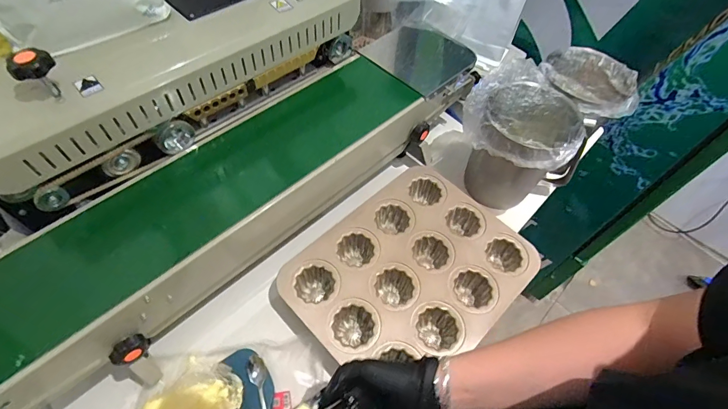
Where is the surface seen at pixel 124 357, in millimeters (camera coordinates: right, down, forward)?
(-265, 170, 417)

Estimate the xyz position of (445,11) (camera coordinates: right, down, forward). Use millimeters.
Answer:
(154, -368, 717)

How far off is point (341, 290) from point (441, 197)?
8.87 inches

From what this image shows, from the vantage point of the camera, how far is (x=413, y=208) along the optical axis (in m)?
0.589

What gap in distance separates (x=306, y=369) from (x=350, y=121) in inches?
15.73

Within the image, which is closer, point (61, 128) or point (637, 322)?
point (637, 322)

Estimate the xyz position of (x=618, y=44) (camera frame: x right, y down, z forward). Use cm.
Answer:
(52.9, -33.2, 78.1)

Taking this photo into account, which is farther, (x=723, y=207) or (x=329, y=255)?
(x=723, y=207)

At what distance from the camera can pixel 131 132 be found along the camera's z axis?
1.442 ft

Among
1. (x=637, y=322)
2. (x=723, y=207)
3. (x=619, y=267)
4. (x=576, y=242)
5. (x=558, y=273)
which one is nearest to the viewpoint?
(x=637, y=322)

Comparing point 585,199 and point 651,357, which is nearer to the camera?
point 651,357

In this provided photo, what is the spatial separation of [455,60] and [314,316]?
1.587ft

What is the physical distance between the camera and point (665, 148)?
28.57 inches

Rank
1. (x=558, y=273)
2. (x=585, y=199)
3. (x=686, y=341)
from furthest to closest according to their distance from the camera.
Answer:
1. (x=558, y=273)
2. (x=585, y=199)
3. (x=686, y=341)

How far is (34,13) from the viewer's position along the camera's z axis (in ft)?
1.252

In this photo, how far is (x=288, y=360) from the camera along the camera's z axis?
0.502m

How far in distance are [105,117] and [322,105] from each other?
32.1 centimetres

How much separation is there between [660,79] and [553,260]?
613 mm

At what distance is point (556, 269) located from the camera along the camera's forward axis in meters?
1.155

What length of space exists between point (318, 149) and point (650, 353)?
57.3cm

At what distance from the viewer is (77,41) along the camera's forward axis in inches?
16.63

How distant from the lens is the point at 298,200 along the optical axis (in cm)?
65.4

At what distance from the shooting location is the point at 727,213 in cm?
129.6
